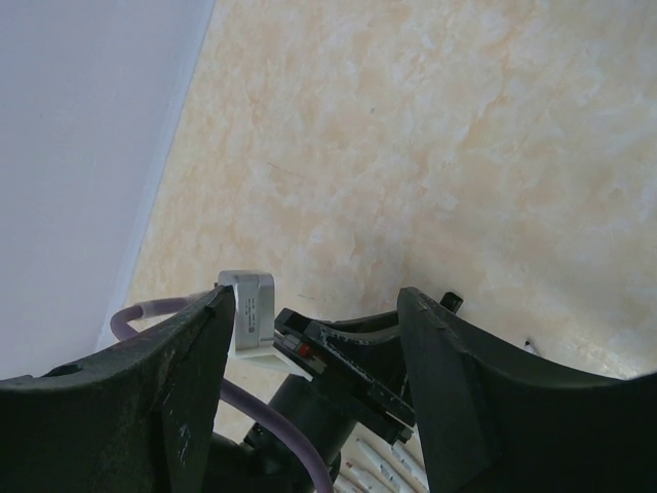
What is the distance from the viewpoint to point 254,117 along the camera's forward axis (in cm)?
50.3

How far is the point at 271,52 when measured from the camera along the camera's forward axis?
485 mm

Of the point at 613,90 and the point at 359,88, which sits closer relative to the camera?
the point at 613,90

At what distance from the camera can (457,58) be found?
1.081ft

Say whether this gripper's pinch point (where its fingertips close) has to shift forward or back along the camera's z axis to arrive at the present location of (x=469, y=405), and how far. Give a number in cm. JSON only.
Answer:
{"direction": "back", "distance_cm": 6.7}

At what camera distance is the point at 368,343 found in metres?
0.25

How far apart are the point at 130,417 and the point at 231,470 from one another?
0.17 metres

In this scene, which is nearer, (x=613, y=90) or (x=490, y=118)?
(x=613, y=90)

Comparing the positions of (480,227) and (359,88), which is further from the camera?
(359,88)

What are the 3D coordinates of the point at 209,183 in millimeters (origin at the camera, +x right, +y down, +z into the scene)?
(-166, -93, 564)

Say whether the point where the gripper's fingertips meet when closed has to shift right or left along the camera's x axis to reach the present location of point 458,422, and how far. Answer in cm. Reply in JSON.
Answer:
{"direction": "right", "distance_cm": 3.2}

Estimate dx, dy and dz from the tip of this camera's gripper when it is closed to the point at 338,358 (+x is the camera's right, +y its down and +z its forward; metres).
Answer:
(0.009, 0.044, 0.087)

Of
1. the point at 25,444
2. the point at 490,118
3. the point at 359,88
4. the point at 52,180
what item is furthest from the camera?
the point at 52,180

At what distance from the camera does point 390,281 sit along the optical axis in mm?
367

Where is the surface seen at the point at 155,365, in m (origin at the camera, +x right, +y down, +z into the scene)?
(-0.035, 0.024, 0.082)

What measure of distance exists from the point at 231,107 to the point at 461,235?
364 mm

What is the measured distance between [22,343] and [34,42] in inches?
20.02

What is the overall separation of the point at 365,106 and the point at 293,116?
10.2 cm

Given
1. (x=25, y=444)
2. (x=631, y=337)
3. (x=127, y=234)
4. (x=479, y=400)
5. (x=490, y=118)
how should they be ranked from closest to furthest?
(x=25, y=444), (x=479, y=400), (x=631, y=337), (x=490, y=118), (x=127, y=234)

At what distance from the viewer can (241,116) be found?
52.1 cm

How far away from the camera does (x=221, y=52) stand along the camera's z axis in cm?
55.6

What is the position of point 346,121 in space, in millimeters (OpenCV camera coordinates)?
(18, -129, 405)

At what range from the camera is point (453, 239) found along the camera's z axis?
0.33 m

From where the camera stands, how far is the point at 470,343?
97 millimetres

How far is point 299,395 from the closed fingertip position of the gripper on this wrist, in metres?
0.13

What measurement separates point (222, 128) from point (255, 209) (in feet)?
0.45

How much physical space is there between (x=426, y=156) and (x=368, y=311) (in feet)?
0.50
